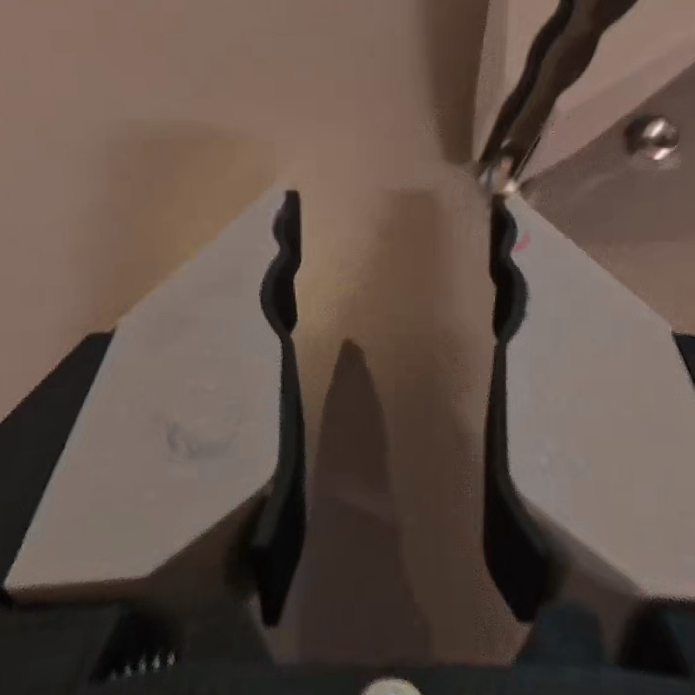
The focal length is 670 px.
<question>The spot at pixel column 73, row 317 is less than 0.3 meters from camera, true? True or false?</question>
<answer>true</answer>
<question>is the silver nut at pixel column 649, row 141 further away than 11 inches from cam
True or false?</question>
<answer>false</answer>
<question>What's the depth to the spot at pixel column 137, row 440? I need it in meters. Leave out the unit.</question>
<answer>0.08</answer>
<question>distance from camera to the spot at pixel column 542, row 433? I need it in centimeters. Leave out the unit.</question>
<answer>8</answer>
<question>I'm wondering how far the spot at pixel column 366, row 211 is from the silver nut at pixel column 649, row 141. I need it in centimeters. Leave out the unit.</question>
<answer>9</answer>
